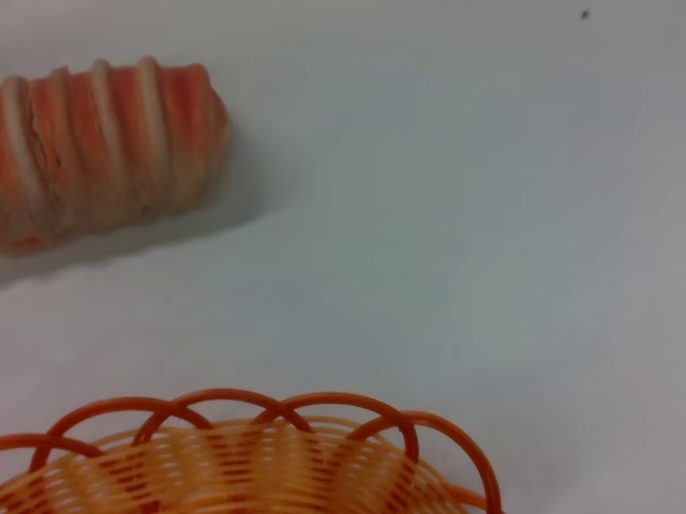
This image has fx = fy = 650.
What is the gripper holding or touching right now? No gripper fingers are in view, and nothing can be seen being held.
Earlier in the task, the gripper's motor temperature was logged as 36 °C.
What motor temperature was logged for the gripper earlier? 36 °C
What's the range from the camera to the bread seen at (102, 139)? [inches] 9.1
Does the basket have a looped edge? Yes, it does.
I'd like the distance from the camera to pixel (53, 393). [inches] 8.8
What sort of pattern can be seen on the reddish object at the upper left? Raised, pale stripes across it
